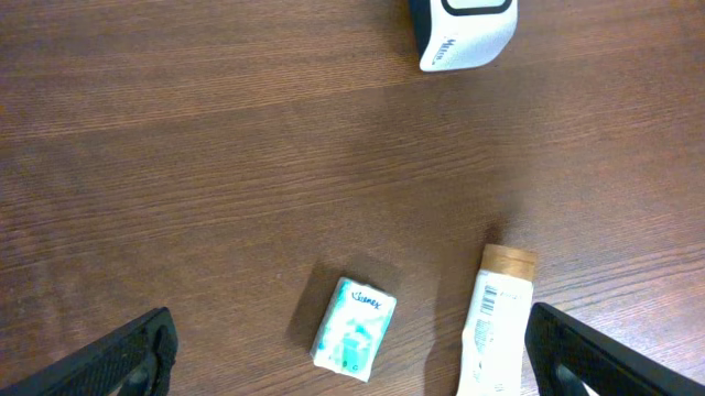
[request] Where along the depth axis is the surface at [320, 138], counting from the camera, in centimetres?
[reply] 35.3
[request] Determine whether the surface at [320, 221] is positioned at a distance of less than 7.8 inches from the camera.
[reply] No
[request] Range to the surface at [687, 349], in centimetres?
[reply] 39.7
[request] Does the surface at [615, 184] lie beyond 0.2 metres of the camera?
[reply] Yes
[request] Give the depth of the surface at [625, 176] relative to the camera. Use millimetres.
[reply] 414
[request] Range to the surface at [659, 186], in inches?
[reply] 16.6
